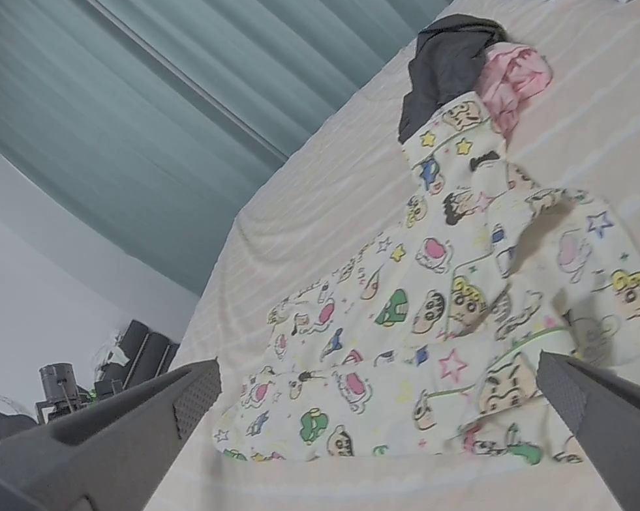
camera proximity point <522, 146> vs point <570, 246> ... Point <570, 246>.
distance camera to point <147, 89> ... 64in.
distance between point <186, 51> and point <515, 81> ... 66in.
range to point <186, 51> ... 59in.
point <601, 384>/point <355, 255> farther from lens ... Point <355, 255>.
